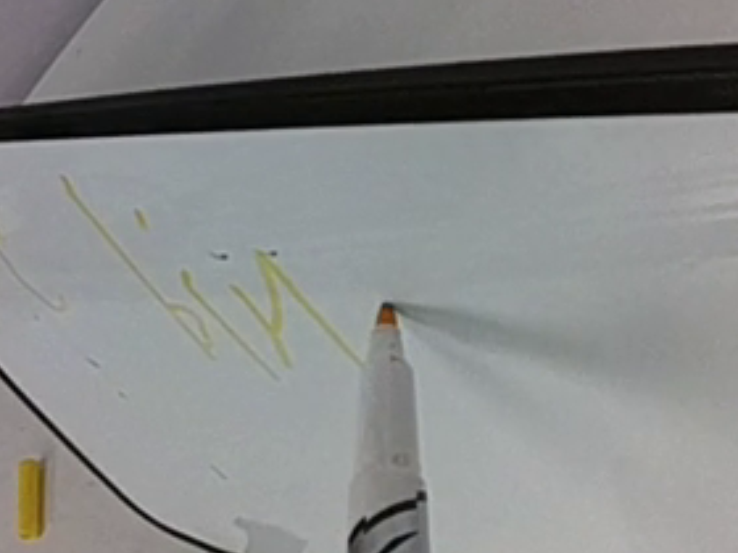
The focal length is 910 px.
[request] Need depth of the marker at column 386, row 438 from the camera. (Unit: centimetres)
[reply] I'd estimate 11.6 centimetres.
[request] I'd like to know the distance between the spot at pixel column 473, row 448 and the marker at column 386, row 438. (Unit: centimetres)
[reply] ~5.8 centimetres
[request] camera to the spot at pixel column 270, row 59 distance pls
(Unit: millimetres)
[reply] 534 millimetres from the camera.
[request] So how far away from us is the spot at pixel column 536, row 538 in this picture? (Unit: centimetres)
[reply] 19.1 centimetres, roughly.
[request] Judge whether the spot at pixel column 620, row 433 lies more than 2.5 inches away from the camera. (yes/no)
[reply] Yes.
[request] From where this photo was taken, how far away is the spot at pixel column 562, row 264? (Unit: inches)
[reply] Roughly 4.6 inches.
